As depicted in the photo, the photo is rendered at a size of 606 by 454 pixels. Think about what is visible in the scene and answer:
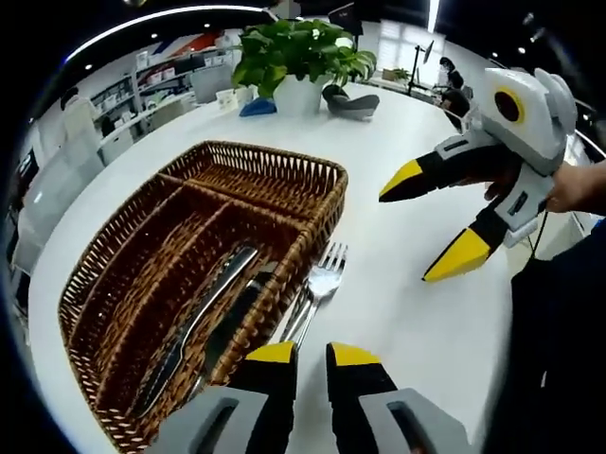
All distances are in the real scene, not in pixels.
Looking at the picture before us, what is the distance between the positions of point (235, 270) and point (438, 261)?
0.537 ft

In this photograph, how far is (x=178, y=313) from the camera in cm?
14.1

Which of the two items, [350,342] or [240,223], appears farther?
[240,223]

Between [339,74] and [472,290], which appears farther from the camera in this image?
[339,74]

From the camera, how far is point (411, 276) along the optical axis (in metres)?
0.179

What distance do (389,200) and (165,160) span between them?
47.6cm

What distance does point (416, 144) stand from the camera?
1.278ft

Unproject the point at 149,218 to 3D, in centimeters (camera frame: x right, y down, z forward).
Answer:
(-17.7, -2.8, 15.9)

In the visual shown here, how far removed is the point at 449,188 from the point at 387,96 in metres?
0.967

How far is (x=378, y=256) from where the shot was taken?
0.633 ft

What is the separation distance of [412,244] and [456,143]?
0.393 feet

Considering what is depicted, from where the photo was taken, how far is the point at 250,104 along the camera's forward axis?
46.6 cm

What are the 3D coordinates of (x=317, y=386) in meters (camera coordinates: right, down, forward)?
(0.003, 0.104, 0.121)

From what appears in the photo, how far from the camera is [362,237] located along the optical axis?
0.207 meters

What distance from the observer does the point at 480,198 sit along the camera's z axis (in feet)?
0.908

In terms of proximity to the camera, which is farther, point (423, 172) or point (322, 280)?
point (322, 280)

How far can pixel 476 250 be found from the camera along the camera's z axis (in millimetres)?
91

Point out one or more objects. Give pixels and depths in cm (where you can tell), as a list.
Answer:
- brown wicker cutlery basket [248, 203]
- potted plant [301, 59]
- white round table [406, 293]: 16.8 cm
